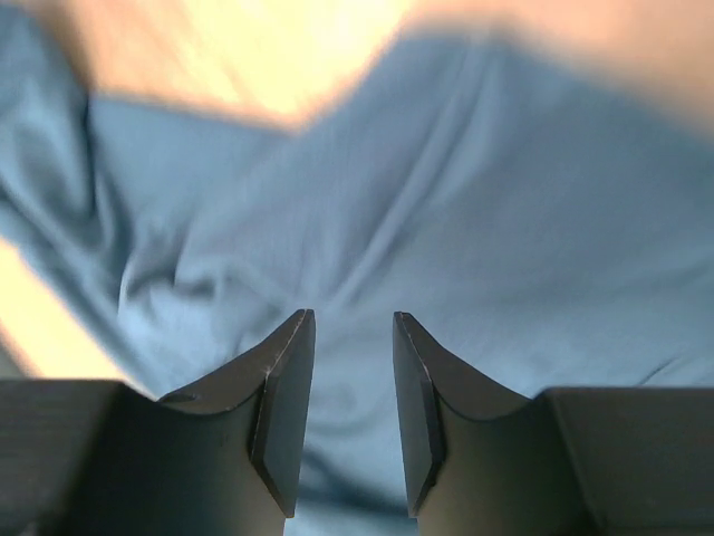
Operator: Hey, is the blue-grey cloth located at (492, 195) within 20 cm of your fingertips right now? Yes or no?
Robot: Yes
